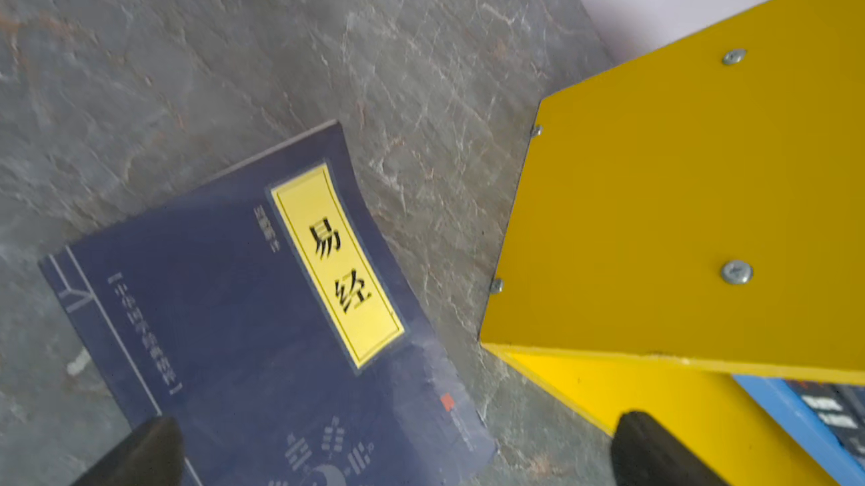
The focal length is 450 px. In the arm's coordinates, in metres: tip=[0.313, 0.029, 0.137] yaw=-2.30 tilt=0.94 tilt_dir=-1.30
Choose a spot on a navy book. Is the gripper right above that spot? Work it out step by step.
Navy book: pixel (241, 303)
Going straight down, the gripper lands at: (212, 390)
Gap right in the picture ≈ 0.008 m
Gap up in the picture ≈ 0.033 m
Picture right, in the arm's axes = (cos(yaw), sin(yaw)) = (cos(-2.30), sin(-2.30)) = (-0.666, -0.746)
Picture up, in the arm's axes = (-sin(yaw), cos(yaw)) = (0.746, -0.666)
Move = gap right · picture right + gap up · picture up = 0.008 · (-0.666, -0.746) + 0.033 · (0.746, -0.666) = (0.019, -0.028) m
Target = tip + move = (0.313, 0.029) + (0.019, -0.028) = (0.332, 0.001) m
Distance to move = √(0.019² + (-0.028)²) = 0.034 m
Lined up (within 0.02 m)? 0.034 ≥ 0.02, so no
